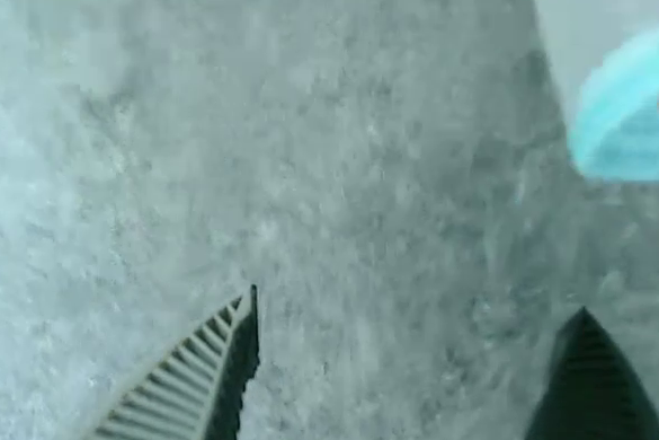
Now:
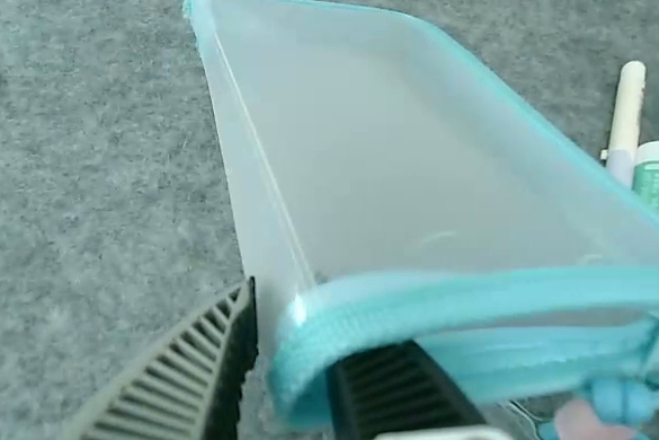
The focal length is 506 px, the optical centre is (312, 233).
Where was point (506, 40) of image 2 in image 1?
out of view
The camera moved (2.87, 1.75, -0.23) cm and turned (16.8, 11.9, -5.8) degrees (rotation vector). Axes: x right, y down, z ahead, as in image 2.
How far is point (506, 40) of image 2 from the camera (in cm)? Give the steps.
In image 1: out of view, so can't triangulate
Depth: about 33.6 cm
